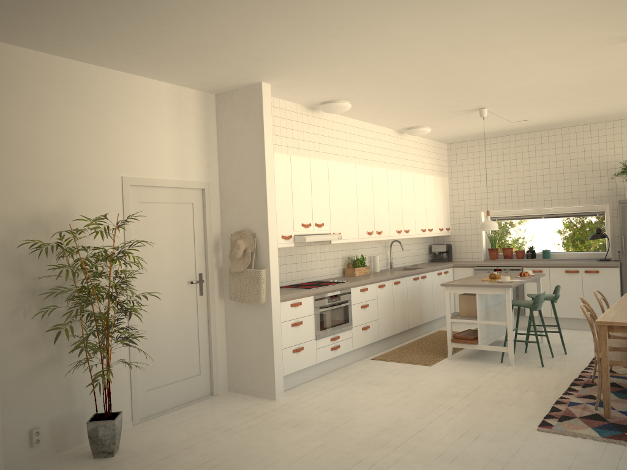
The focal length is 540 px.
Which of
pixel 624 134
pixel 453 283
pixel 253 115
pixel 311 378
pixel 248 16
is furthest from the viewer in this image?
pixel 624 134

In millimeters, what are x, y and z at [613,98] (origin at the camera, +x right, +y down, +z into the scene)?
(3462, -1527, 6271)

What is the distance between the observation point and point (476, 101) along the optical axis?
20.0 ft

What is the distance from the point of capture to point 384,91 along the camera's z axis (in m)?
5.48

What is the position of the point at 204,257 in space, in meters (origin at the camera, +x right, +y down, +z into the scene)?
(-1.04, 0.25, 5.14)

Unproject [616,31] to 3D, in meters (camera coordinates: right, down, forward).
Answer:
(2.25, -1.48, 4.04)

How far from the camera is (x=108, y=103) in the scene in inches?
171

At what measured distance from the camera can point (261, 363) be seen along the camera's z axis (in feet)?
16.5

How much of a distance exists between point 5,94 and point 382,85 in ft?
10.6

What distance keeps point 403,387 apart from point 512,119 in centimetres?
402

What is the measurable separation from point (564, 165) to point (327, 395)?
17.4 feet

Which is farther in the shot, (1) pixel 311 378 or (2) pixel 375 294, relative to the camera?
(2) pixel 375 294

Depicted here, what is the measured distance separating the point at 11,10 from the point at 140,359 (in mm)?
2742

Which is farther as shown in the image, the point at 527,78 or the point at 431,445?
the point at 527,78

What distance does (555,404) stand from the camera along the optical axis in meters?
4.39

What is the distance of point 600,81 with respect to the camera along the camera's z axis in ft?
17.9

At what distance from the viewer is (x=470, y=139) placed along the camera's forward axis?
8712 mm

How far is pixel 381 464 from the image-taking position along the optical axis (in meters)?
3.48

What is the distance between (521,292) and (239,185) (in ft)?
15.8

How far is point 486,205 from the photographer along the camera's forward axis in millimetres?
8738

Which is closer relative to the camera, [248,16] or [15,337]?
[248,16]

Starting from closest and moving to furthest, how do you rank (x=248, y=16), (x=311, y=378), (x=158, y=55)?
(x=248, y=16) < (x=158, y=55) < (x=311, y=378)

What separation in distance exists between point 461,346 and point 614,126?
13.4 ft
